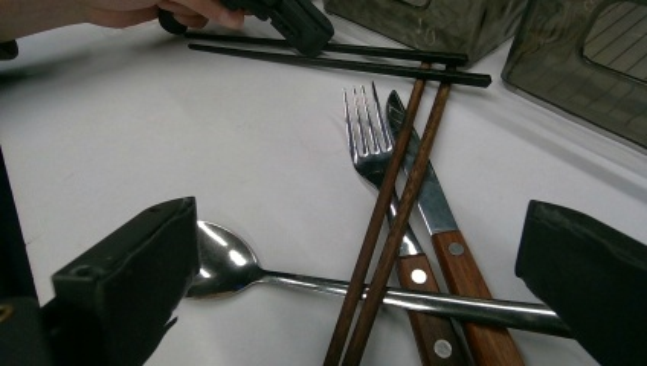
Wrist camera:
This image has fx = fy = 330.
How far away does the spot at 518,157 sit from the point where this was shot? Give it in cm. 17.1
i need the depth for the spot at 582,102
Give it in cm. 17.4
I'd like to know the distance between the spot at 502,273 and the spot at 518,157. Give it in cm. 6.7
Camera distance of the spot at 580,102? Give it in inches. 6.9
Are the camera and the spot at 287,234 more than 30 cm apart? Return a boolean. False
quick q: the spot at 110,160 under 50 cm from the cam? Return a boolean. True
